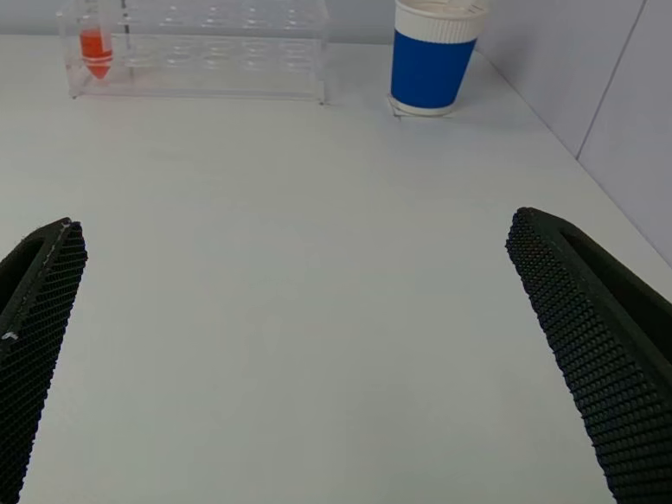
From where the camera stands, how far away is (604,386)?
97mm

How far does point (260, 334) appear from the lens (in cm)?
29.0

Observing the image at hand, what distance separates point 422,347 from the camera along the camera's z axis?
0.298 metres

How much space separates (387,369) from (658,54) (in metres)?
0.283

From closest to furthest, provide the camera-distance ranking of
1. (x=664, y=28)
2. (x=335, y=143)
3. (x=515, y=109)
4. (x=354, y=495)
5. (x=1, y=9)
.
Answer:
1. (x=354, y=495)
2. (x=664, y=28)
3. (x=335, y=143)
4. (x=515, y=109)
5. (x=1, y=9)

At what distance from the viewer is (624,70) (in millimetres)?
431

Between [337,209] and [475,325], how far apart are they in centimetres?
12.5

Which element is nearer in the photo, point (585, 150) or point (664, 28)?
point (664, 28)

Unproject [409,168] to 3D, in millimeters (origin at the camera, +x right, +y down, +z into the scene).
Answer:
(54, -65, 447)

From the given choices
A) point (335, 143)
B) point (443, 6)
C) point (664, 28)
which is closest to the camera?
point (664, 28)

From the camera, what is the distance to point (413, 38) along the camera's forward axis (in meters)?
0.481

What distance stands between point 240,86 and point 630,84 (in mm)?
314

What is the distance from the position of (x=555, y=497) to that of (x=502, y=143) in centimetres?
32.1

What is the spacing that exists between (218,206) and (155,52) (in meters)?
0.266

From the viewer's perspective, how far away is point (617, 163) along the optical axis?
1.431 feet

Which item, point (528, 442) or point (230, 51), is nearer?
point (528, 442)

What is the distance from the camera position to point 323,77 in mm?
530

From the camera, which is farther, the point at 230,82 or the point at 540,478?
the point at 230,82

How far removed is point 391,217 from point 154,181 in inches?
6.68

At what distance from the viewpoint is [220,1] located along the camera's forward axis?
0.636 meters

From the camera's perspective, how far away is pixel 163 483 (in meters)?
0.219

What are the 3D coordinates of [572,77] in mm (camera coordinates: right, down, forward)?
(190, -144, 495)

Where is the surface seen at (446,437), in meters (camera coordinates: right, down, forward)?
(0.047, 0.082, 0.257)
